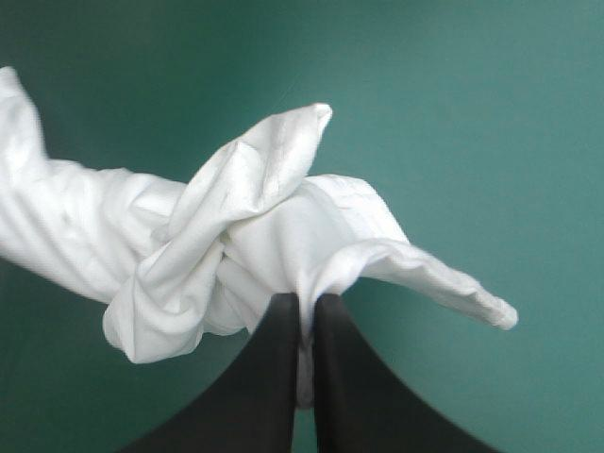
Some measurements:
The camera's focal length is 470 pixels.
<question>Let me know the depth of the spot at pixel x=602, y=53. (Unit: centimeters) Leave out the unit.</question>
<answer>34.8</answer>
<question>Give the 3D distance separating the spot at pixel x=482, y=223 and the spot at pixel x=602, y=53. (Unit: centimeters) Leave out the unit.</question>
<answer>15.6</answer>
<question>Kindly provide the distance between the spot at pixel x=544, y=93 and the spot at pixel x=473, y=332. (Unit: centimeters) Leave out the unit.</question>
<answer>18.2</answer>
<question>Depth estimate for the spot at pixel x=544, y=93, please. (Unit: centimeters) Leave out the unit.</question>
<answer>34.7</answer>
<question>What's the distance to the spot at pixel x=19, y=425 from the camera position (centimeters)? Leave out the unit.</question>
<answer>34.6</answer>
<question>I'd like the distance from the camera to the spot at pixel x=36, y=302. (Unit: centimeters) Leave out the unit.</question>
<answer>35.9</answer>
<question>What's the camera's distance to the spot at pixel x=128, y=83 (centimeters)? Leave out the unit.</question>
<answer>38.1</answer>
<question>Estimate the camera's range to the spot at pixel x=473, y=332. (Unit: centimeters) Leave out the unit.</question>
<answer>32.6</answer>
